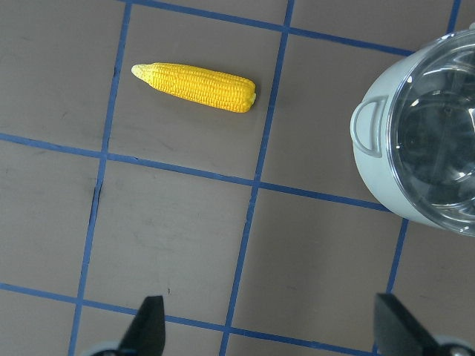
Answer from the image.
With the camera's leftward direction counted as positive, is the sideways correction the gripper needs to line up with the corn negative or positive?
positive
To reach the lid starting at the corn, which would be the wrong way to move in the image, right or left?
left
Quick one, camera's view: which side of the lid is closer to the gripper, left or right?
left
